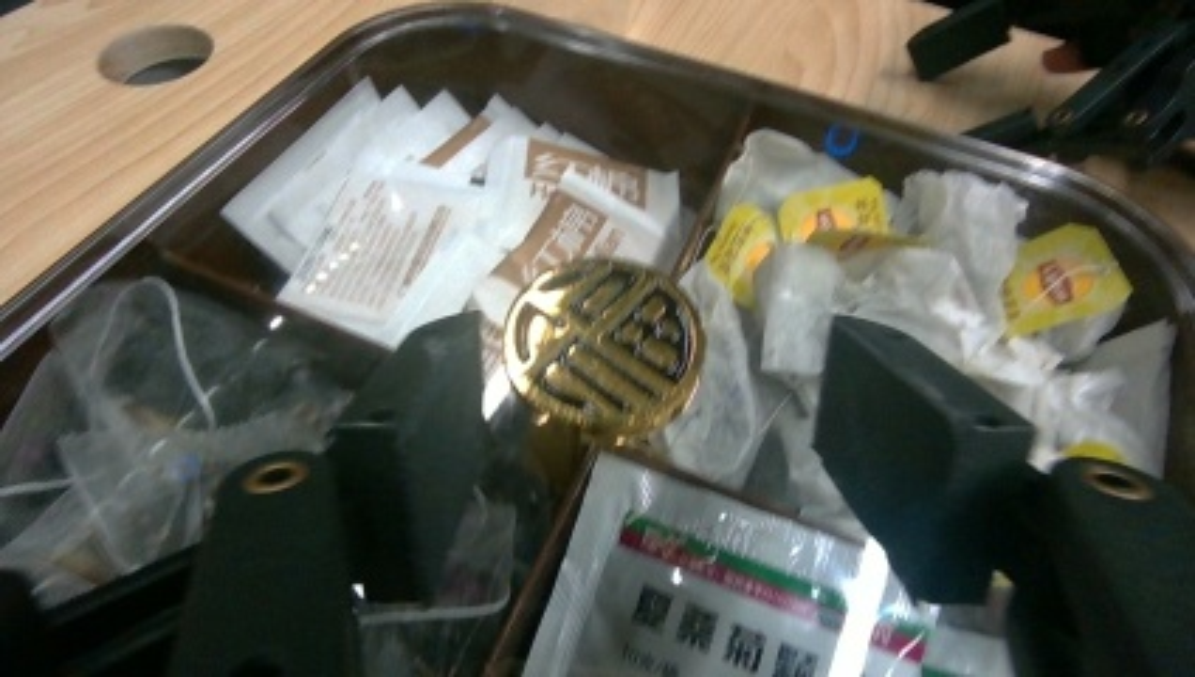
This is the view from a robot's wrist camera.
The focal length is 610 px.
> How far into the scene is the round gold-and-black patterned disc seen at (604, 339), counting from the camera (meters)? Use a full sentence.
The camera is separated from the round gold-and-black patterned disc seen at (604, 339) by 0.099 meters.
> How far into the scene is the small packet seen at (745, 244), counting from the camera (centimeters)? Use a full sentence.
The small packet seen at (745, 244) sits 18.4 centimeters from the camera.
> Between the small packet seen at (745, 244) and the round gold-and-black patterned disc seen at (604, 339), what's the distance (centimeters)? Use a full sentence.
The Euclidean distance from the small packet seen at (745, 244) to the round gold-and-black patterned disc seen at (604, 339) measures 10.0 centimeters.
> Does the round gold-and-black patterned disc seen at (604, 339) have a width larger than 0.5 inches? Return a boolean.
true
